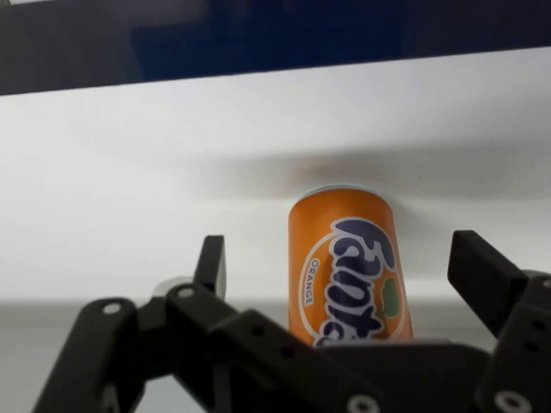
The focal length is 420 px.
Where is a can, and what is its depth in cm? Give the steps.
Position in the image: (341, 258)
Opposite edges: (288, 268), (399, 261)
Span in pixels = √((399 − 288)² + (268 − 261)²) = 111 px
Actual span ≈ 5.3 cm
Depth = focal length × actual span ÷ span in pixels = 420 × 5.3 ÷ 111 = 20.1 cm
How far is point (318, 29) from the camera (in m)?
0.171
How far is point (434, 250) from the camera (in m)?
0.266
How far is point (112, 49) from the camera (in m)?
0.185
